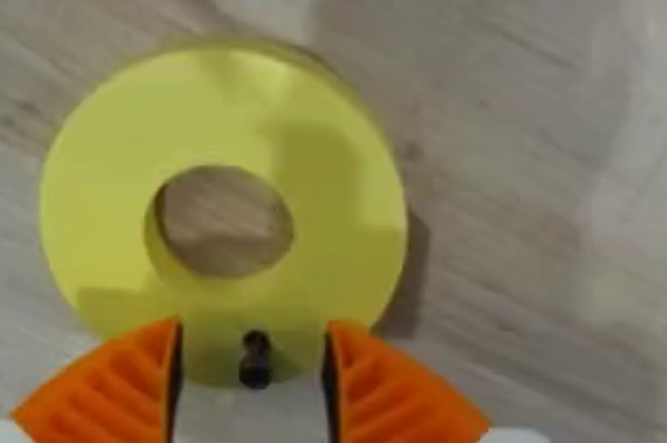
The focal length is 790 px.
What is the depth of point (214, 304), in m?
0.20
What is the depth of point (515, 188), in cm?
19.5
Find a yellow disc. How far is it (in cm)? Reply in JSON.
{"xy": [226, 209], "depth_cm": 20.3}
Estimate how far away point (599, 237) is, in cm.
19.9
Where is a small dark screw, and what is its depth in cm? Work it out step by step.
Pixel: (259, 358)
Endpoints: (256, 330), (256, 388)
Size in the image = 388 − 330 = 58 px
Real size ≈ 1.6 cm
Depth = focal length × real size ÷ size in the image = 790 × 1.6 ÷ 58 = 21.8 cm
